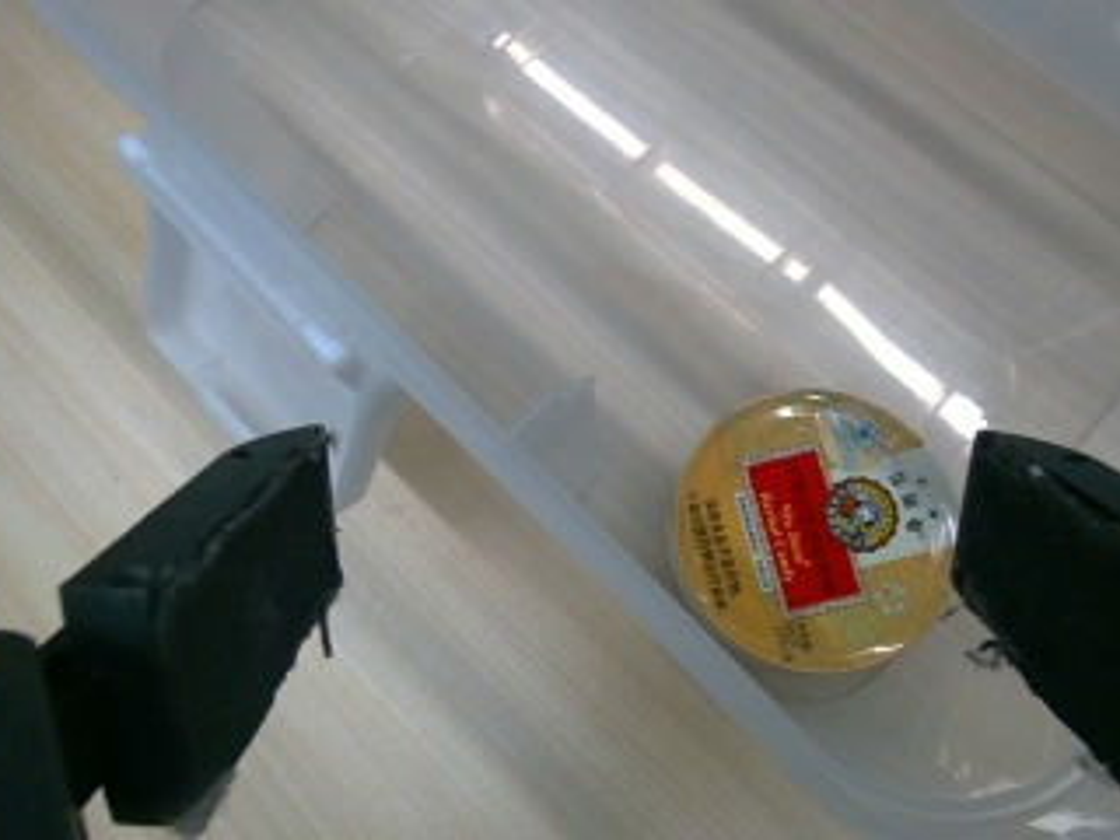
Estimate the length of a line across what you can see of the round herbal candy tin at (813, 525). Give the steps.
Real size ≈ 6.8 cm
Opposite edges: (813, 393), (813, 673)
Size in pixels = 673 - 393 = 280 px
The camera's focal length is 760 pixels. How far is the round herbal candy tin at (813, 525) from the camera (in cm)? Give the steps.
Depth = focal length * real size / size in pixels = 760 * 6.8 / 280 = 18.5 cm
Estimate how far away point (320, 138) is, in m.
0.25
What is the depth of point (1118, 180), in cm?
23.1
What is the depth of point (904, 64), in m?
0.24
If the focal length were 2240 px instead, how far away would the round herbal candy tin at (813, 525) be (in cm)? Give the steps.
Depth = focal length * real size / size in pixels = 2240 * 6.8 / 280 = 54.4 cm
